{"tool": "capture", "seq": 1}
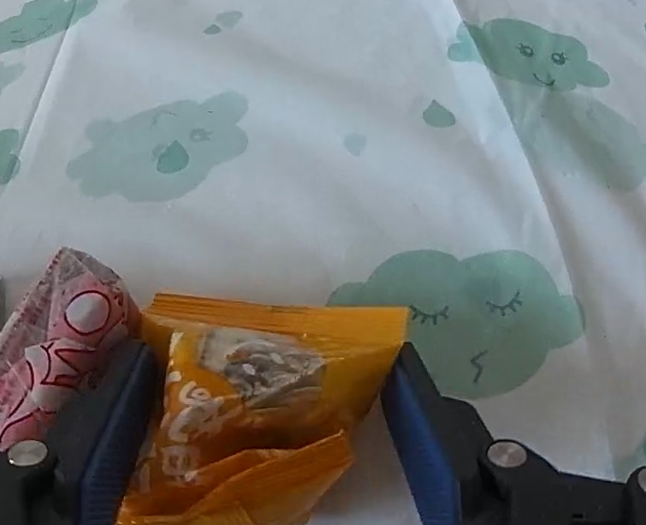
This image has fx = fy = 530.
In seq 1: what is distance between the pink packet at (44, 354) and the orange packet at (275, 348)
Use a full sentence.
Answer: distance from the pink packet at (44, 354) to the orange packet at (275, 348) is roughly 5.2 cm
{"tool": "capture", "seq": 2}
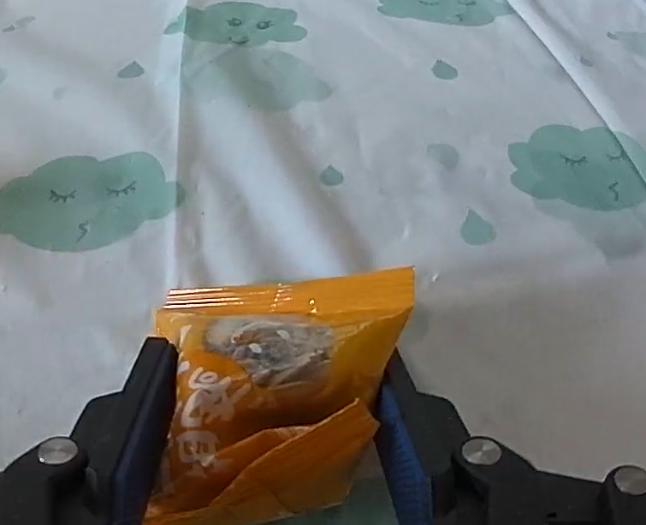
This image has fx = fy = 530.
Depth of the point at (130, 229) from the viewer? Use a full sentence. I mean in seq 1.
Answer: The depth of the point at (130, 229) is 15.6 cm.
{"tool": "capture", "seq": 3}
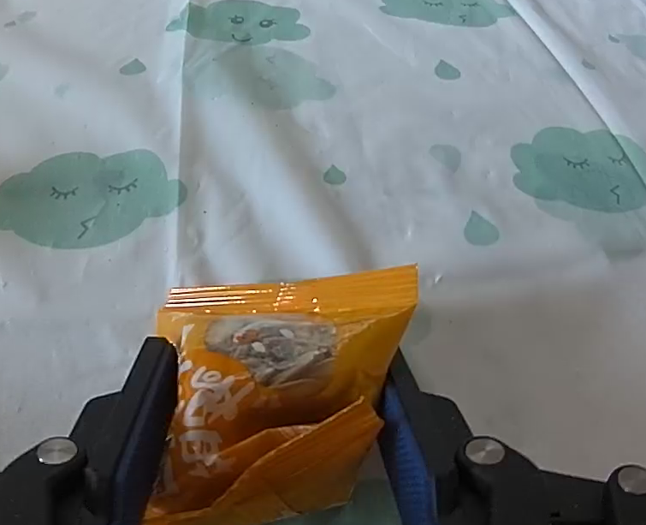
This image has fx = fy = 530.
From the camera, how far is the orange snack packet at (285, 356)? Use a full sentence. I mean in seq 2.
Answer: The z-distance from the camera to the orange snack packet at (285, 356) is 9.9 cm.
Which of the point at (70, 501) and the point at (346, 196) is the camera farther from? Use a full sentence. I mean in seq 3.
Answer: Looking at the point at (70, 501) and the point at (346, 196), the one further back is the point at (346, 196).
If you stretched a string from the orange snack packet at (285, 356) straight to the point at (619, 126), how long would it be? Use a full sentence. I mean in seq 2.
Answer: The real-world distance between the orange snack packet at (285, 356) and the point at (619, 126) is approximately 17.9 cm.
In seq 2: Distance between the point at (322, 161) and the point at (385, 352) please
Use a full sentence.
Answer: The point at (385, 352) lies at a distance from the point at (322, 161) of about 8.8 cm.
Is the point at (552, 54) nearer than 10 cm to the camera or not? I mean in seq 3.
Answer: No.
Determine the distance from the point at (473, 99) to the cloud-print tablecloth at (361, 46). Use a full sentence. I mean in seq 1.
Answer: Going straight from the point at (473, 99) to the cloud-print tablecloth at (361, 46) covers 5.0 cm.
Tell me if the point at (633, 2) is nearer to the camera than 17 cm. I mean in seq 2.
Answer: No.
